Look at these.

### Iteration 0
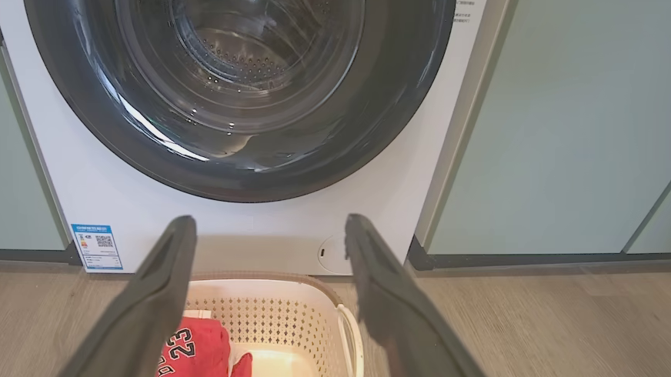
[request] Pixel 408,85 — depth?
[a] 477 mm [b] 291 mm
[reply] a
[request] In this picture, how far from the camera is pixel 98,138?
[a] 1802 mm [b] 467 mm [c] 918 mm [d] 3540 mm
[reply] b
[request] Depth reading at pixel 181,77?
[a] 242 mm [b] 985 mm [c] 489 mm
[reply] c
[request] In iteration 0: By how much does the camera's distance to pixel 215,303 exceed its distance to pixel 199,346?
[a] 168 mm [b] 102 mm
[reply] b

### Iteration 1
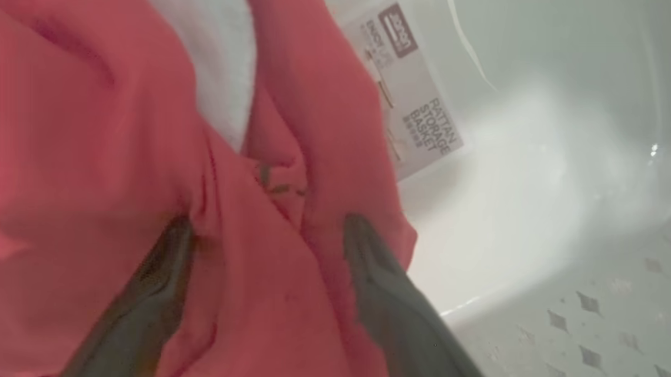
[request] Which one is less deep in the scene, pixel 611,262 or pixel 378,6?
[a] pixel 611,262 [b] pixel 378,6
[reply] b
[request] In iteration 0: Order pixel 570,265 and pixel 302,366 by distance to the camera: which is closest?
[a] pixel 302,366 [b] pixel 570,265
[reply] a
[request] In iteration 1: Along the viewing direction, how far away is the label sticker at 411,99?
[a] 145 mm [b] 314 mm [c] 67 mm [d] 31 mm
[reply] a
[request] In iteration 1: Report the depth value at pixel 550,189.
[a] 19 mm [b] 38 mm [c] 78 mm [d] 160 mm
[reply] d
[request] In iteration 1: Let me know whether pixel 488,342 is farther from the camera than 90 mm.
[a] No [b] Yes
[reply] b
